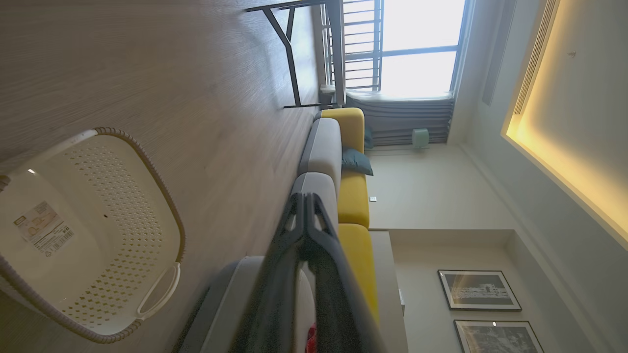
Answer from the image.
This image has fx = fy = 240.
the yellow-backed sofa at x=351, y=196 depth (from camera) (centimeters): 247
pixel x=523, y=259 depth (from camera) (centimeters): 212
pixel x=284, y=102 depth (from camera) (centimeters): 180
